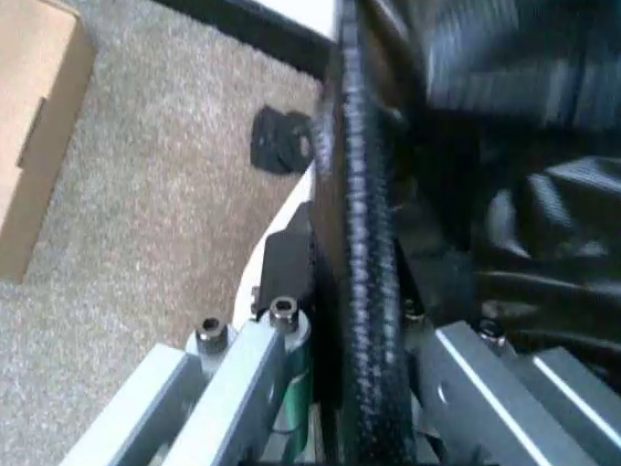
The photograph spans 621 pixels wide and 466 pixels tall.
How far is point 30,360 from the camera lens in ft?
0.99

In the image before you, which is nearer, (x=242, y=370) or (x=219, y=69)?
(x=242, y=370)

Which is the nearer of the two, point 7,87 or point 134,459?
point 134,459

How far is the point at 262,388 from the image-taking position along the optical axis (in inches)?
3.00

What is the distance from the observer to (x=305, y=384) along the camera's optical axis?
0.10 metres

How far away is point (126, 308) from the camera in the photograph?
337 mm

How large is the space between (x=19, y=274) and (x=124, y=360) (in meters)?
0.11

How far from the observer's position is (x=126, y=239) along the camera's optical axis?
34.8 cm

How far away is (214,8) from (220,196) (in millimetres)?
158

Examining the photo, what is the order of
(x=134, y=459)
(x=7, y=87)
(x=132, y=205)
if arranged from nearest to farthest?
(x=134, y=459), (x=7, y=87), (x=132, y=205)

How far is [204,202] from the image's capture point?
381 millimetres

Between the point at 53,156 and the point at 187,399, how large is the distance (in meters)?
0.33

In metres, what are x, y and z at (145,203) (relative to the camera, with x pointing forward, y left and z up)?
(0.360, 0.170, 0.023)

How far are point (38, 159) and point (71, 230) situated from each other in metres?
0.06

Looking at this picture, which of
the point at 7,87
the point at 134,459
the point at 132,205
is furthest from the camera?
the point at 132,205

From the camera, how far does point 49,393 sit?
300mm

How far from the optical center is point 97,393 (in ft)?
1.03

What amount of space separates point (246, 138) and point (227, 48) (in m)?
0.09

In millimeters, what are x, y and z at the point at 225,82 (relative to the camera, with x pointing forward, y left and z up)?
(407, 97, 130)

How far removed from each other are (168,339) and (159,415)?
29.9 cm

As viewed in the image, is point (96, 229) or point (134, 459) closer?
point (134, 459)

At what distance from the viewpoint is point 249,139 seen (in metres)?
0.41

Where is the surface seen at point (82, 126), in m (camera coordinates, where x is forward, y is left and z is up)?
(0.353, 0.234, 0.082)
